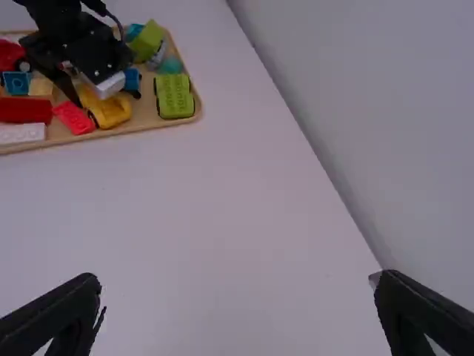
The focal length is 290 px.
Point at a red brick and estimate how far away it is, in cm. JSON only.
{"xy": [72, 116], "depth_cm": 43.5}
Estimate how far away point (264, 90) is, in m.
0.577
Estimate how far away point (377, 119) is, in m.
0.410
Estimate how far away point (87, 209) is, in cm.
38.1
